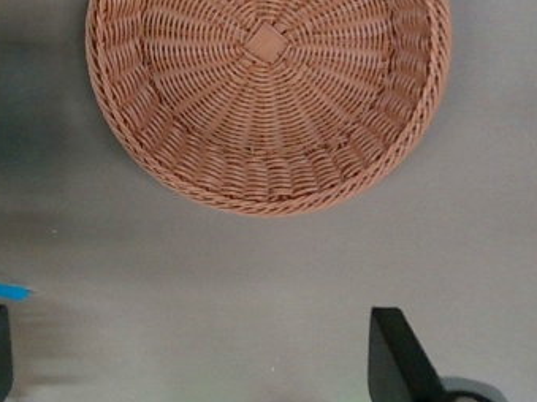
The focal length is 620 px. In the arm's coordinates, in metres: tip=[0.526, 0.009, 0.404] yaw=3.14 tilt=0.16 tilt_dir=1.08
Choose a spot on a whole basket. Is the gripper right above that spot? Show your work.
Whole basket: at (268, 35)
Going straight down, the gripper lands at: (257, 43)
Error right in the picture ~ 0.009 m
Error up in the picture ~ 0.006 m
Picture right, in the arm's axes = (cos(yaw), sin(yaw)) = (cos(3.14), sin(3.14)) = (-1.000, 0.002)
Picture up, in the arm's axes = (-sin(yaw), cos(yaw)) = (-0.002, -1.000)
Move = error right * picture right + error up * picture up = 0.009 * (-1.000, 0.002) + 0.006 * (-0.002, -1.000) = (-0.009, -0.006) m
Target = tip + move = (0.526, 0.009) + (-0.009, -0.006) = (0.517, 0.003) m
Distance to move = sqrt((-0.009)**2 + (-0.006)**2) = 0.011 m
Lined up (within 0.02 m)? 0.011 < 0.02, so yes
